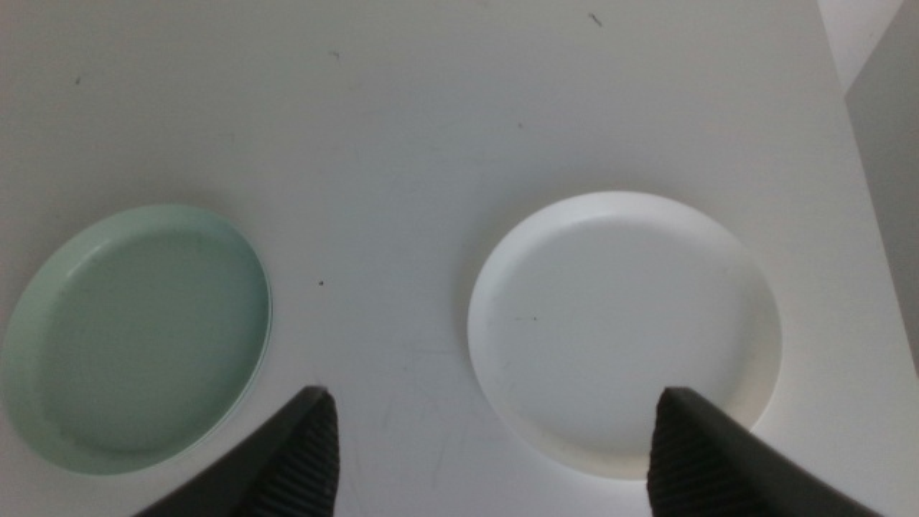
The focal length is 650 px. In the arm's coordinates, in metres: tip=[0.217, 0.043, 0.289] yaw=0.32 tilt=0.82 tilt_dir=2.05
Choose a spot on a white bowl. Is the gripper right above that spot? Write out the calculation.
White bowl: at (626, 331)
Going straight down, the gripper lands: below the picture
Error right in the picture ≈ 0.052 m
Error up in the picture ≈ 0.116 m
Picture right, in the arm's axes = (cos(yaw), sin(yaw)) = (cos(0.32), sin(0.32)) = (0.949, 0.315)
Picture up, in the arm's axes = (-sin(yaw), cos(yaw)) = (-0.315, 0.949)
Move = error right × picture right + error up × picture up = 0.052 × (0.949, 0.315) + 0.116 × (-0.315, 0.949) = (0.013, 0.126) m
New position = tip + move = (0.217, 0.043) + (0.013, 0.126) = (0.230, 0.169) m
Length of the move = √(0.013² + 0.126²) = 0.127 m
Lined up (within 0.02 m)? 0.127 ≥ 0.02, so no
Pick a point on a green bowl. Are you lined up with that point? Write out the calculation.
Green bowl: at (137, 338)
Going straight down, the gripper lands: below the picture
Error right in the picture ≈ -0.280 m
Error up in the picture ≈ 0.120 m
Picture right, in the arm's axes = (cos(yaw), sin(yaw)) = (cos(0.32), sin(0.32)) = (0.949, 0.315)
Picture up, in the arm's axes = (-sin(yaw), cos(yaw)) = (-0.315, 0.949)
Move = error right × picture right + error up × picture up = -0.280 × (0.949, 0.315) + 0.120 × (-0.315, 0.949) = (-0.304, 0.026) m
New position = tip + move = (0.217, 0.043) + (-0.304, 0.026) = (-0.087, 0.069) m
Length of the move = √((-0.304)² + 0.026²) = 0.305 m
Lined up (within 0.02 m)? 0.305 ≥ 0.02, so no
